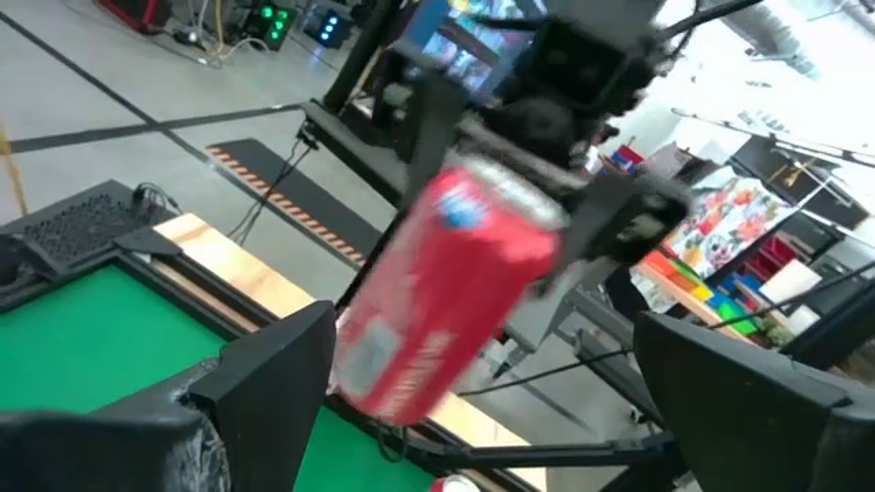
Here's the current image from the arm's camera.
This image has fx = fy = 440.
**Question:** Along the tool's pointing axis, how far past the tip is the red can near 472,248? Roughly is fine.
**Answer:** About 6cm.

